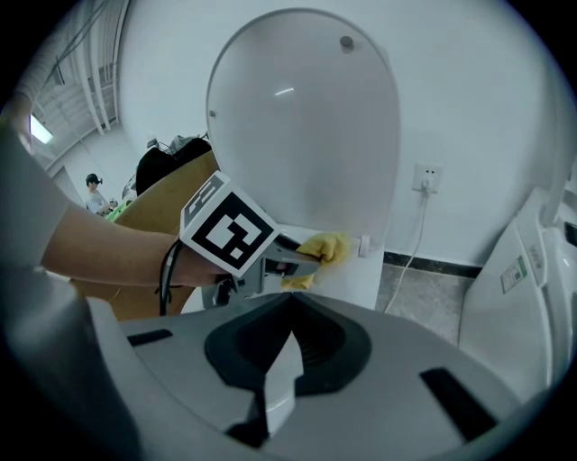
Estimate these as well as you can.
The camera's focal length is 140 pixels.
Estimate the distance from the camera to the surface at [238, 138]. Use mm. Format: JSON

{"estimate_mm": 226}

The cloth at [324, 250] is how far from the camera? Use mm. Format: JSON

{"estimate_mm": 208}

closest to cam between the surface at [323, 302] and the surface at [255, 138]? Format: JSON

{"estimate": "surface at [323, 302]"}

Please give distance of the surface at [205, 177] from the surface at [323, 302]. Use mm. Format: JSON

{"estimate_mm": 434}

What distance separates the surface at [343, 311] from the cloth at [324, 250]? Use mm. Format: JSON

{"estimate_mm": 140}

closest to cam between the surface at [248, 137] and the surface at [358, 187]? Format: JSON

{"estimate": "surface at [358, 187]"}

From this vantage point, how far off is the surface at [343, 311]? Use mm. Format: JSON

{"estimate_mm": 70}

